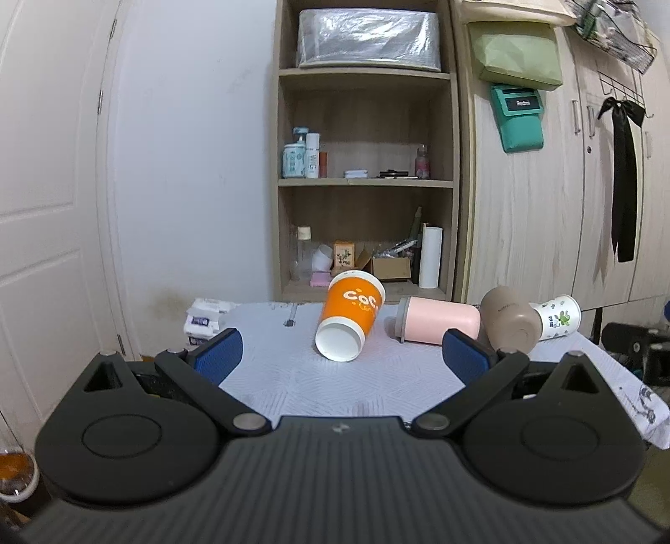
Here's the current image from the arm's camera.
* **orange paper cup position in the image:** (350, 318)
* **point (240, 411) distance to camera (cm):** 6.3
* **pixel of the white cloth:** (335, 377)
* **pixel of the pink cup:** (440, 320)
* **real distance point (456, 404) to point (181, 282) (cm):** 133.9
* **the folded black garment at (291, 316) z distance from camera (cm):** not in frame
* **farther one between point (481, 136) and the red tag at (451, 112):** no red tag visible
